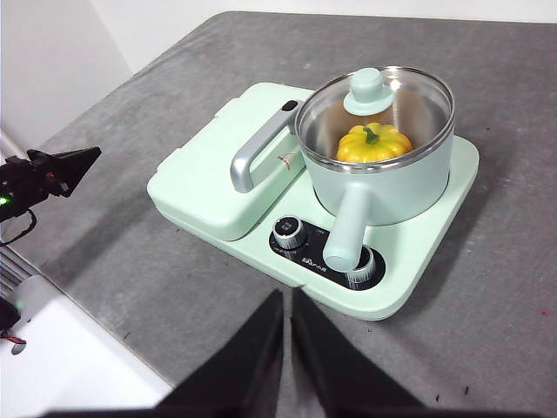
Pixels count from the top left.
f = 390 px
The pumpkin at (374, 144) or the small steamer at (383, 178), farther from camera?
I'd go with the pumpkin.
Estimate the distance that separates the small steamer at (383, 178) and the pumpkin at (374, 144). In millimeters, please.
Approximately 72 mm.
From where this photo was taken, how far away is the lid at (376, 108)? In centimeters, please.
Roughly 37.5 cm.
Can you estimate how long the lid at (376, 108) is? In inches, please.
Roughly 6.0 in at its longest.
